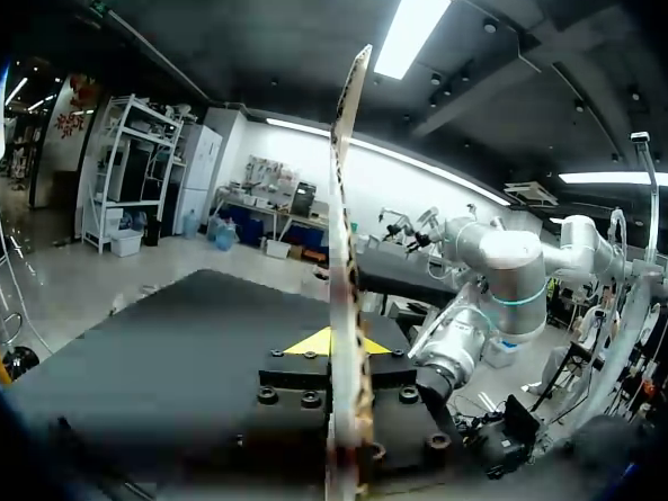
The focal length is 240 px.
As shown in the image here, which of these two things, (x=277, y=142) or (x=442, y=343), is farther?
(x=277, y=142)

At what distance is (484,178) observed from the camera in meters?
4.55

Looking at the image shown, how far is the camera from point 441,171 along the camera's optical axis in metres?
4.70

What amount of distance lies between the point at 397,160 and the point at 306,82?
2.51m

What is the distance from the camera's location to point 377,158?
15.620 ft

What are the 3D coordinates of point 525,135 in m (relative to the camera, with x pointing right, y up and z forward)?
(3.194, 1.892, 2.652)

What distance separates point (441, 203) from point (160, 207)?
5432 millimetres

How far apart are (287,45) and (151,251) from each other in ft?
11.09

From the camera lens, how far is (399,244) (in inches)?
176.06

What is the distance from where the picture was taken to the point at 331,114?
13.989ft

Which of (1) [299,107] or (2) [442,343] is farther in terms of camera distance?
(1) [299,107]

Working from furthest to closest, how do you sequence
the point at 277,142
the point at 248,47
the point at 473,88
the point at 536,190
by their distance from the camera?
the point at 277,142, the point at 536,190, the point at 248,47, the point at 473,88

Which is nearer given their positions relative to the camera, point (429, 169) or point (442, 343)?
point (442, 343)

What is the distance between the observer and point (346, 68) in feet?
9.23

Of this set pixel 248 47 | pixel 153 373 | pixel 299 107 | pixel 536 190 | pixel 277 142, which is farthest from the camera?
pixel 277 142

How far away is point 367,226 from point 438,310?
3.55 metres

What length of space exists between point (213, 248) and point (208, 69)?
10.833 feet

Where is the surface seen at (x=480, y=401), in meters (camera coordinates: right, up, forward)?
(1.137, -1.203, 1.325)

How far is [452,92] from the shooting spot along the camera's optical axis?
239.1 centimetres

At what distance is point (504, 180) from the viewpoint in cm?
450.2

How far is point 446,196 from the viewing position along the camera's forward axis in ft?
16.17

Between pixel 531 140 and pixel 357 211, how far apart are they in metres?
3.75

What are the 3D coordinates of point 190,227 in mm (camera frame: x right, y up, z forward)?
(-2420, 363, 3497)
